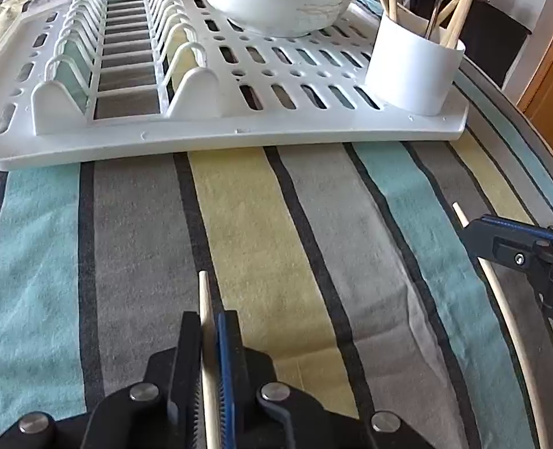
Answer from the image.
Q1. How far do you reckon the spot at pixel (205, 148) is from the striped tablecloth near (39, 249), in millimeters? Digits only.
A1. 97

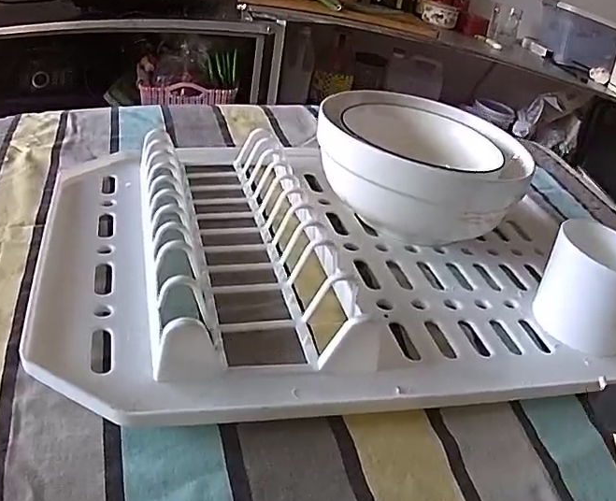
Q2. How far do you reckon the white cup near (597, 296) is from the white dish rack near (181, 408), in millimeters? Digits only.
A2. 238

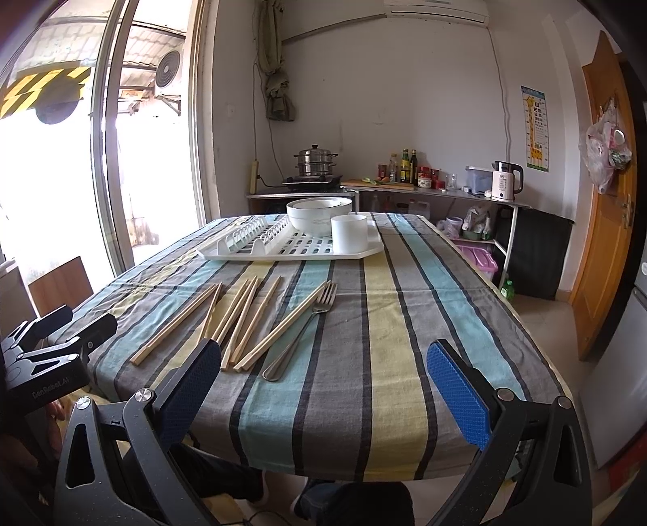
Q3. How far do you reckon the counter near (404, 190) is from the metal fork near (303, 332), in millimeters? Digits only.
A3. 1243

